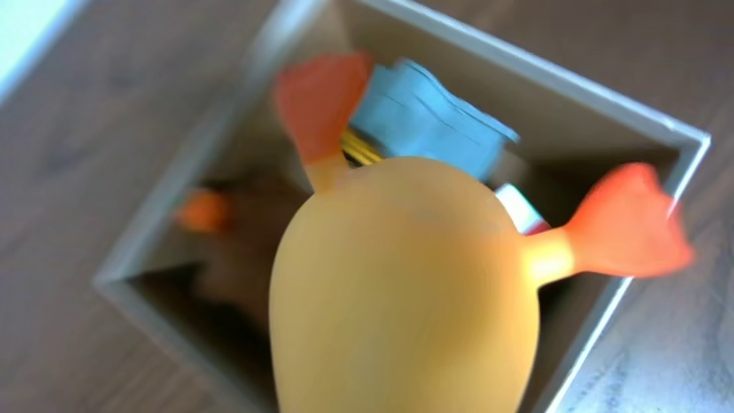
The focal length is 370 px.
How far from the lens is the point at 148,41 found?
327 millimetres

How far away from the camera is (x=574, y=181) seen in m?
0.227

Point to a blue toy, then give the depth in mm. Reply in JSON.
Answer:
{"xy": [430, 109], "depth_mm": 191}

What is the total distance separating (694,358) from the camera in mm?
209

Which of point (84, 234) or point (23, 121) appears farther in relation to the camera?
point (23, 121)

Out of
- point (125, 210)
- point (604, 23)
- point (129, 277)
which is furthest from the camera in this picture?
point (125, 210)

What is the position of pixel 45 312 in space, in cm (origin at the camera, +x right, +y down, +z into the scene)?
(-25.8, 8.4, 29.2)

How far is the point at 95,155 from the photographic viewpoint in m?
0.313

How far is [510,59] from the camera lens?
0.522 ft

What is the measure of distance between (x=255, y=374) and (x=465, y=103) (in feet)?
0.546

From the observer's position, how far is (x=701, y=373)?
20.7cm

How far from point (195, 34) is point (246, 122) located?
0.183m

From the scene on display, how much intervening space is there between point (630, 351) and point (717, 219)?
96 millimetres

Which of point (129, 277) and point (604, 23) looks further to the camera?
point (604, 23)

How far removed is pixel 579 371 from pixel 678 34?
0.752ft

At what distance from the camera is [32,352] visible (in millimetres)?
288

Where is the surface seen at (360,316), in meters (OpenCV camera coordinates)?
(-0.002, 0.025, 0.084)

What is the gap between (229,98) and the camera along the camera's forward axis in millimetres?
186

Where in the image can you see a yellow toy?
(400, 286)
